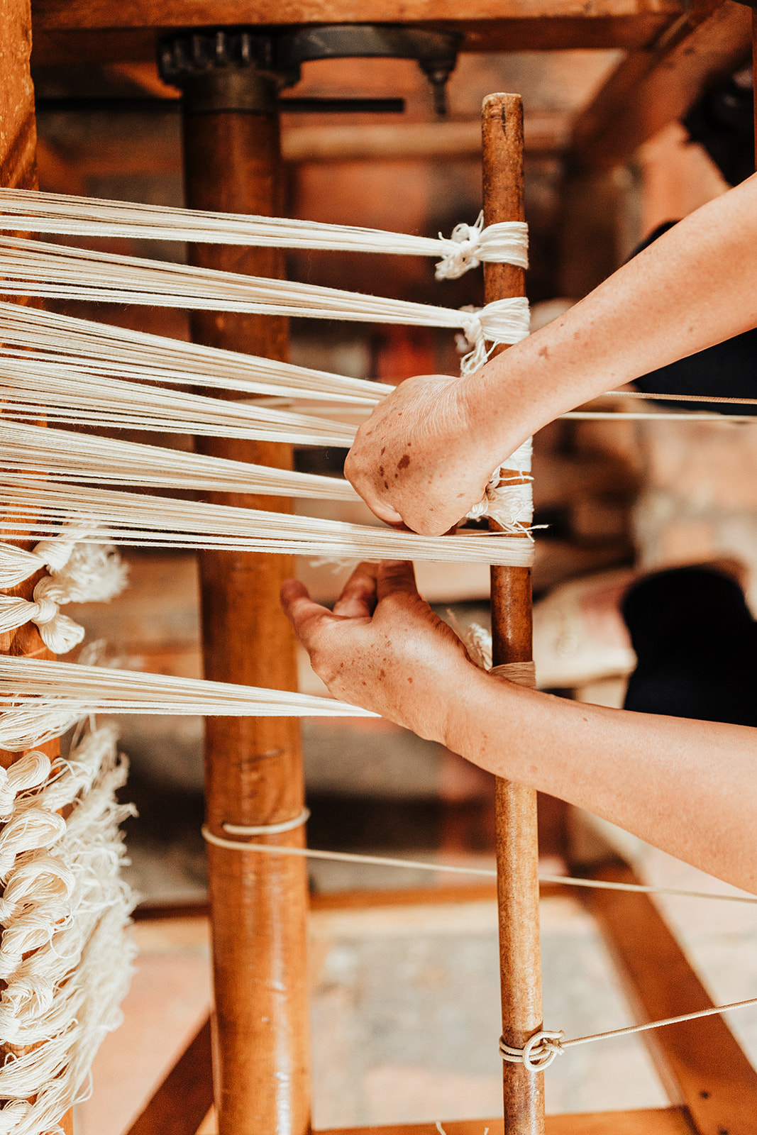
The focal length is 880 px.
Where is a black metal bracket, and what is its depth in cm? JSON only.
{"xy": [306, 49], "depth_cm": 59.9}
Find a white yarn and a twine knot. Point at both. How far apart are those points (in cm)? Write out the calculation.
White yarn: pixel (484, 247), depth: about 53.1 cm
Twine knot: pixel (493, 329), depth: about 52.5 cm
Offset in the image plane: about 5.2 cm
Depth offset = 53.1 - 52.5 = 0.6 cm
Total distance = sqrt(offset in the image plane^2 + depth offset^2) = sqrt(5.2^2 + 0.6^2) = 5.2 cm
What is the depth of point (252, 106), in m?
0.621
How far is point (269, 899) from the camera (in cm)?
66.3
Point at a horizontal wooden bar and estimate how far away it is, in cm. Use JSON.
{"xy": [478, 23], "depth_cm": 60.4}
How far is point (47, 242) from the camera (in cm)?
55.5
